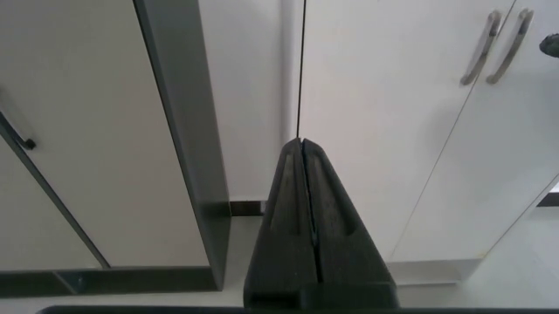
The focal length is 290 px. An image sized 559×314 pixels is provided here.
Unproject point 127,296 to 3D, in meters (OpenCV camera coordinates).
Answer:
(-0.284, 0.254, 0.526)

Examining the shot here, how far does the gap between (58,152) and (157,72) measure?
0.487 feet

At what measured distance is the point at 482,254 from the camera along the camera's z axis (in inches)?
19.47

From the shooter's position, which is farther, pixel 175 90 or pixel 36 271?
pixel 36 271

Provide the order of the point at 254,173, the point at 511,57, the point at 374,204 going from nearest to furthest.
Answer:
the point at 511,57, the point at 374,204, the point at 254,173

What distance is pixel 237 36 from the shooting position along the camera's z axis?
0.401 metres

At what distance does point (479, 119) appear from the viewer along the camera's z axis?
296mm

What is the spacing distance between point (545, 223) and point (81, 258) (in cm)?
97.0

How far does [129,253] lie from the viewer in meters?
0.431

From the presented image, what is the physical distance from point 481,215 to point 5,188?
0.629 metres

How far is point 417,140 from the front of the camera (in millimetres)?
310

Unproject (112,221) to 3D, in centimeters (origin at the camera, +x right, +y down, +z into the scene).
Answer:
(-22.3, 8.2, 37.8)

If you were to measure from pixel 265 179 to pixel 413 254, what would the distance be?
0.311 meters

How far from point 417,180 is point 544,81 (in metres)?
0.155

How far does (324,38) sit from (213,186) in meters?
0.310

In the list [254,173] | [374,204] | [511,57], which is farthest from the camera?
[254,173]

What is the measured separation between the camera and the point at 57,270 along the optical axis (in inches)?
17.98

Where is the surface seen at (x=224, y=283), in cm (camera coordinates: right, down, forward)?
(-10.6, 23.6, 54.4)

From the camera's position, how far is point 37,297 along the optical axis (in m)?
0.517

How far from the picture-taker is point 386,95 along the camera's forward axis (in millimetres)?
270

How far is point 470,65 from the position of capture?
25.6 cm

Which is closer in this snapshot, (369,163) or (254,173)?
(369,163)
